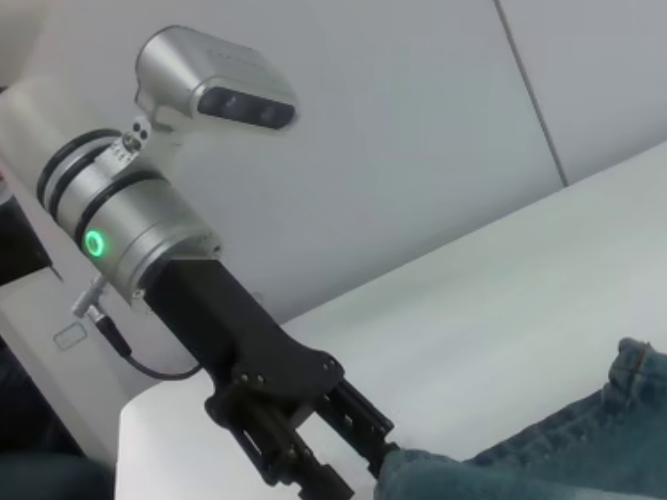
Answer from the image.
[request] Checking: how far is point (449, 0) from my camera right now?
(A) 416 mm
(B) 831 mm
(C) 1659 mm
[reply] (B) 831 mm
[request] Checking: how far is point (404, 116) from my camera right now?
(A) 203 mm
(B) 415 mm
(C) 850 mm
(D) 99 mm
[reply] (C) 850 mm
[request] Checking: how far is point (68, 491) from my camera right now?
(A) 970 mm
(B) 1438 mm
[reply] (B) 1438 mm
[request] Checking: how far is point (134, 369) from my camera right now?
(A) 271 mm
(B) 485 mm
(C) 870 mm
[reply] (C) 870 mm
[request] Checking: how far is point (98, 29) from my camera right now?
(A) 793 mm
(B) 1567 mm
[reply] (A) 793 mm
